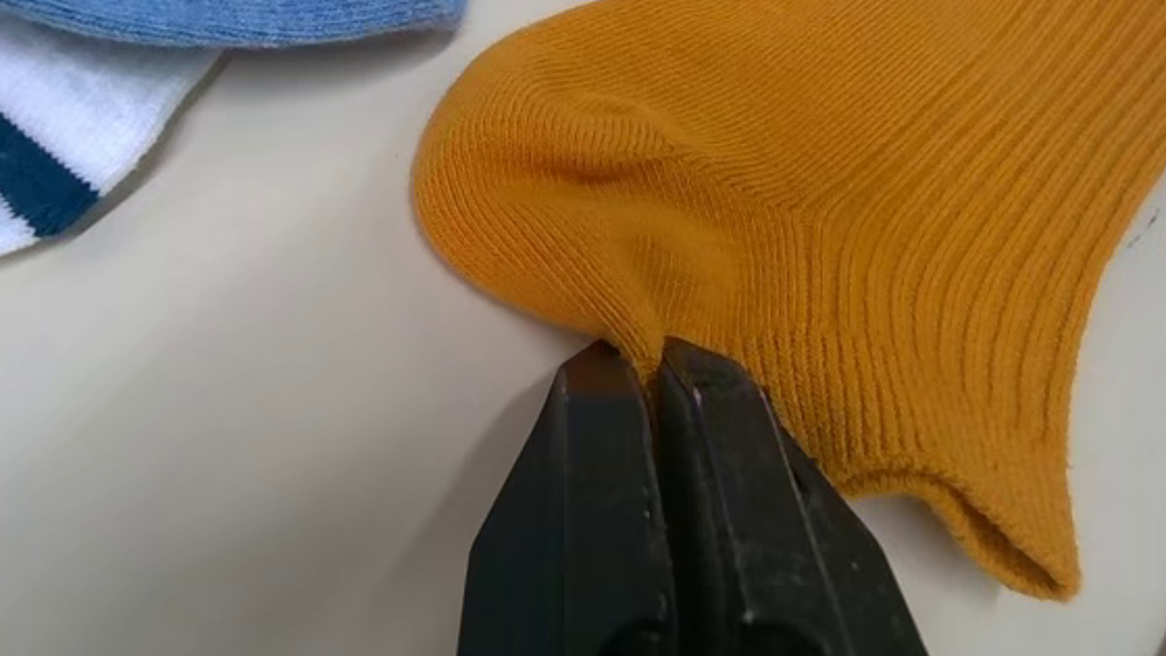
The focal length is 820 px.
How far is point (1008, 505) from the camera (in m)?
0.09
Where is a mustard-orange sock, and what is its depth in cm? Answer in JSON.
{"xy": [852, 155], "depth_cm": 11.4}
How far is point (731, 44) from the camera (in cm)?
11.8
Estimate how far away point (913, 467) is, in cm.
8.8
